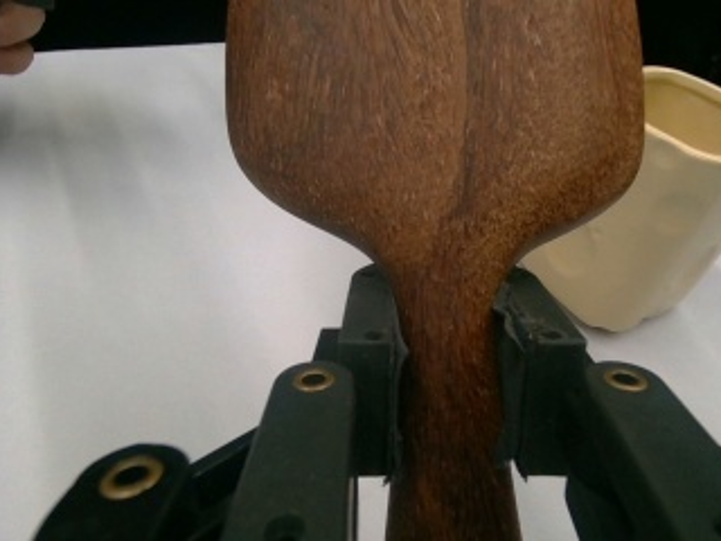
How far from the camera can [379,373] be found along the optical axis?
7.3cm

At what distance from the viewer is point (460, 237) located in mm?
85

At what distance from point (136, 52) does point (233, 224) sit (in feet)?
0.863

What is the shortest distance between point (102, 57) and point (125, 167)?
7.10 inches

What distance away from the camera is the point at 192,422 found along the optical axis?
204 mm

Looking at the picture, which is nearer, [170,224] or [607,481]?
[607,481]

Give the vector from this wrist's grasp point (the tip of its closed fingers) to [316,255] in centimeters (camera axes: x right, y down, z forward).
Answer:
(-4.2, -1.5, 17.0)

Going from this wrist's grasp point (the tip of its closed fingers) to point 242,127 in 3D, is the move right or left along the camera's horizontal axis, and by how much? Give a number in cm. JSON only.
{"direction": "left", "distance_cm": 3.9}

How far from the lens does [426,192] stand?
86 millimetres

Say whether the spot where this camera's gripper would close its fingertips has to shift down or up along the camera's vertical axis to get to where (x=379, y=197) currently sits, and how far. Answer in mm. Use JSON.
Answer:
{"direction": "up", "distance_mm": 19}

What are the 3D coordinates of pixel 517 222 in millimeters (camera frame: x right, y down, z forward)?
(28, -9, 85)

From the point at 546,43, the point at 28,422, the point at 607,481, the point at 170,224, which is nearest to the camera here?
the point at 607,481

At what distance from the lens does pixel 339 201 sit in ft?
0.289

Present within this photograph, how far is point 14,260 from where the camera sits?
263mm

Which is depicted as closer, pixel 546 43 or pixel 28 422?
pixel 546 43

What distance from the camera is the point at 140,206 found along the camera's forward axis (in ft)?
0.990

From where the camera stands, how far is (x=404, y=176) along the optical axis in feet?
0.285

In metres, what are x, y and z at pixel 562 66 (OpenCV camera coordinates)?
(0.036, -0.036, 0.084)

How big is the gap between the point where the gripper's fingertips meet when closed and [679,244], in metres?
0.152

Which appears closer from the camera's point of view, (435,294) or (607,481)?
(607,481)

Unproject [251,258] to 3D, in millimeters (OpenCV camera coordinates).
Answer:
(-60, -7, 276)

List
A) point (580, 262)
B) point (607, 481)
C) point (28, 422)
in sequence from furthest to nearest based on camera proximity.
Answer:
point (580, 262)
point (28, 422)
point (607, 481)

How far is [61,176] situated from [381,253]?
30.1 cm

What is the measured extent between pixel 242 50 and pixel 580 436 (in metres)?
0.085

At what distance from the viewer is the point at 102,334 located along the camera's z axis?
23.3 centimetres

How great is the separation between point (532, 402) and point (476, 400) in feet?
0.034
